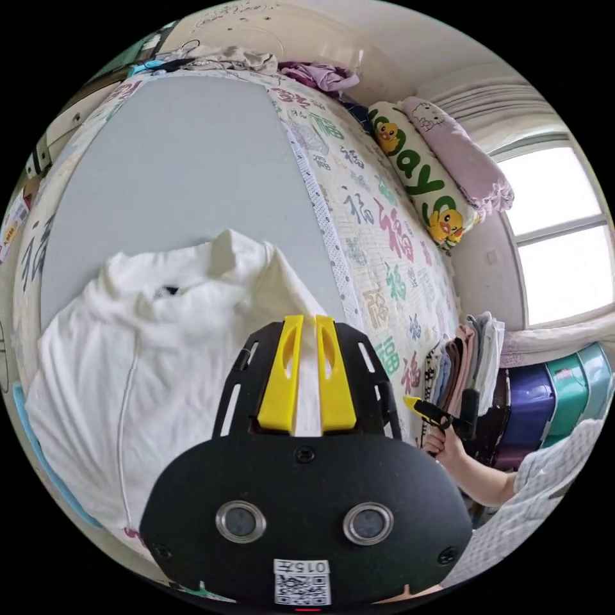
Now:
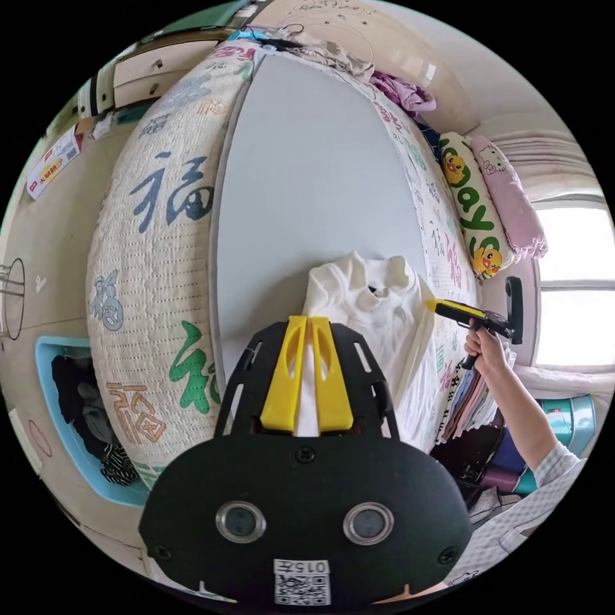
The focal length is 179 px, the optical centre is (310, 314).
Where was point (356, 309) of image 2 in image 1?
[148, 323]
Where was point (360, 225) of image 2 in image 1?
[174, 213]
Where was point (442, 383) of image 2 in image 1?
[407, 383]
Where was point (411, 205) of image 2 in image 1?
[296, 171]
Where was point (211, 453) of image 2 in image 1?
on the gripper
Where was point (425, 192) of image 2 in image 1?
[335, 158]
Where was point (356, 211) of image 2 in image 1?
[171, 200]
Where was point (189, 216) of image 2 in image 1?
out of view
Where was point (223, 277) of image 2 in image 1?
out of view
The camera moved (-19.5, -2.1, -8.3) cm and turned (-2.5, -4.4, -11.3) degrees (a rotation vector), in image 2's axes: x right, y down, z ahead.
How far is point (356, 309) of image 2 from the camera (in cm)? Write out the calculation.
Match in image 1: (148, 323)
Lens distortion: too large to triangulate
Depth ~ 21.8 cm
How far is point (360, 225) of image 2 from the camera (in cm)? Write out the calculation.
Match in image 1: (174, 213)
Lens distortion: too large to triangulate
Depth ~ 24.1 cm
